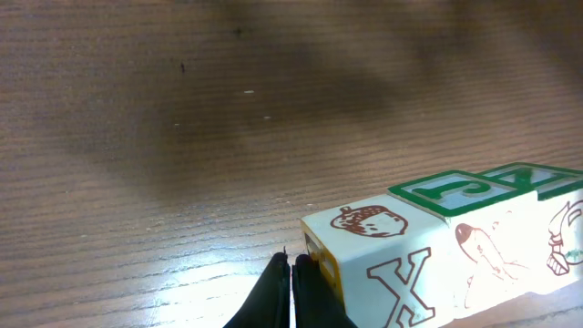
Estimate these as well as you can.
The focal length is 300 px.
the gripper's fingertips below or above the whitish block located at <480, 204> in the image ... below
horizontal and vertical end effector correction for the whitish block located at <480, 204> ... 58 mm to the right and 21 mm up
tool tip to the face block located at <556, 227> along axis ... 6 mm
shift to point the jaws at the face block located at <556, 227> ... 86 mm to the right and 12 mm up
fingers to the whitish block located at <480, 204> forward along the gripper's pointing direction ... 5 mm
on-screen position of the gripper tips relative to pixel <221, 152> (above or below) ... below
